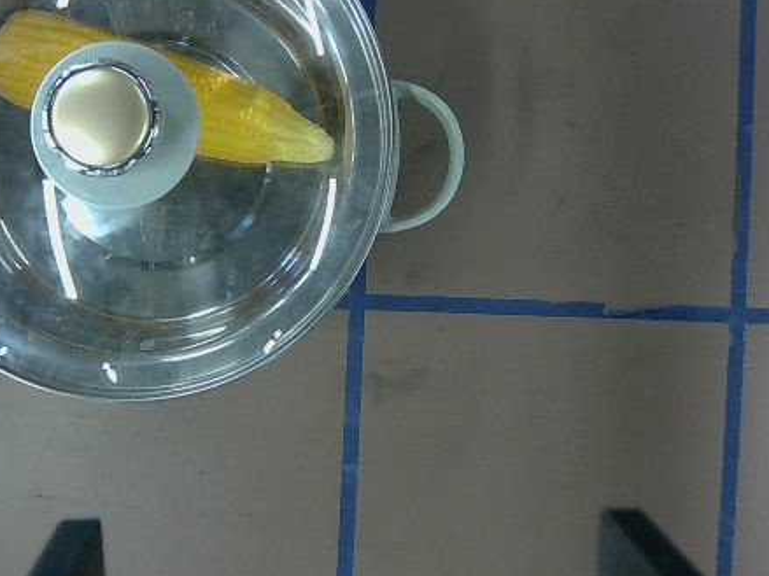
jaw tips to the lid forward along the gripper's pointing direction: 0.15 m
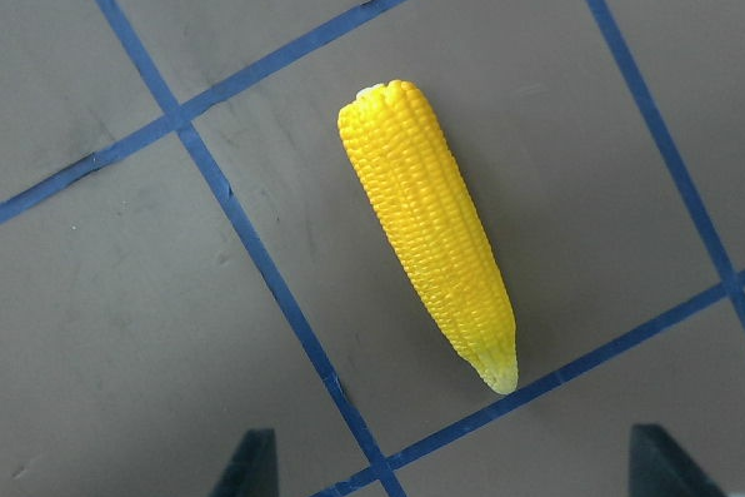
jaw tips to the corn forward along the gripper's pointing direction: 0.14 m
